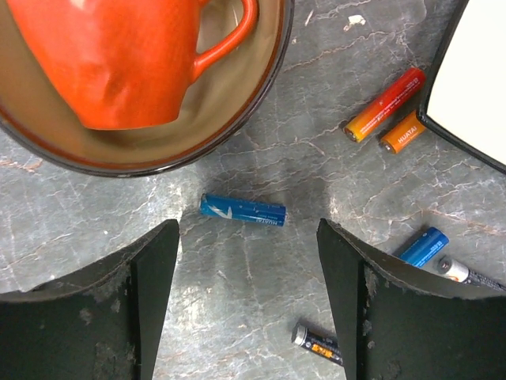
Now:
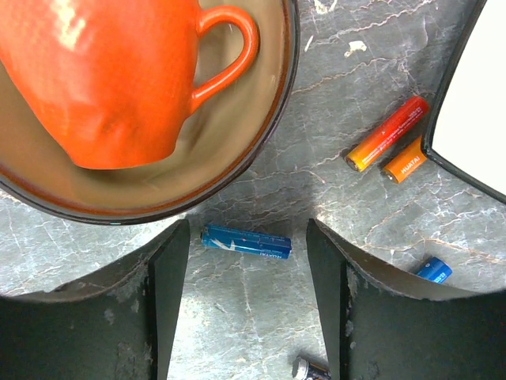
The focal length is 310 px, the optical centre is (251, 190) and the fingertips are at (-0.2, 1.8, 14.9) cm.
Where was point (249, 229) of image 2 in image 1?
[250, 198]
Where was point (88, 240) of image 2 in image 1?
[98, 208]
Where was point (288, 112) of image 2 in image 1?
[288, 85]
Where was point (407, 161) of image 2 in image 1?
[404, 130]
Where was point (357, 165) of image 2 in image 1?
[355, 135]
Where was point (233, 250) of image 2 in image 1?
[233, 218]
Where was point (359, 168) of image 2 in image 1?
[357, 138]
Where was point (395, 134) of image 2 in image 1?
[393, 105]
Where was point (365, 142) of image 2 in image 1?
[363, 113]
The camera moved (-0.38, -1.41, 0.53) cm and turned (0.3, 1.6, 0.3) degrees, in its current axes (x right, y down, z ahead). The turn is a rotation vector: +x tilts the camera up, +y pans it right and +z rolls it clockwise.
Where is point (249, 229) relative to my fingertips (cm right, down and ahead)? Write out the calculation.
In image 1: (250, 198)
Lens distortion: small
With the camera's turn undone = (250, 198) rotated by (-0.3, -1.6, -0.3) degrees = (241, 200)
Shift in y = 200 − 229 = -29 px
Pixels from centre = 200 − 190 = 10 px
Depth = (focal length × move down − pixels from centre × move ahead) / shift = (310 × (-1.41) − 10 × 0.53) / (-29) = (-437.1 − 5.3) / (-29) = -442.4 / (-29) = 15.3 cm
Right of the camera = (x − centre x) × depth / focal length = (249 − 251) × 15.3 / 310 = -0.1 cm
Down from the camera = (y − centre y) × depth / focal length = (229 − 190) × 15.3 / 310 = 1.9 cm
From the fingertips = (right, down, depth) − fingertips = (-0.1, 1.9, 15.3) − (-0.2, 1.8, 14.9) = (0.1, 0.1, 0.4) cm
Would the fingertips close on that exact spot? yes
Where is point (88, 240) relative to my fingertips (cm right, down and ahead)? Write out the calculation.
In image 1: (98, 208)
Lens distortion: small
With the camera's turn undone = (98, 208) rotated by (-0.3, -1.6, -0.3) degrees = (87, 211)
Shift in y = 211 − 240 = -29 px
Pixels from centre = 211 − 190 = 21 px
Depth = (focal length × move down − pixels from centre × move ahead) / shift = (310 × (-1.41) − 21 × 0.53) / (-29) = (-437.1 − 11.13) / (-29) = -448.23 / (-29) = 15.5 cm
Right of the camera = (x − centre x) × depth / focal length = (88 − 251) × 15.5 / 310 = -8.2 cm
Down from the camera = (y − centre y) × depth / focal length = (240 − 190) × 15.5 / 310 = 2.5 cm
From the fingertips = (right, down, depth) − fingertips = (-8.2, 2.5, 15.5) − (-0.2, 1.8, 14.9) = (-8.0, 0.7, 0.6) cm
Would the fingertips close on that exact spot? no
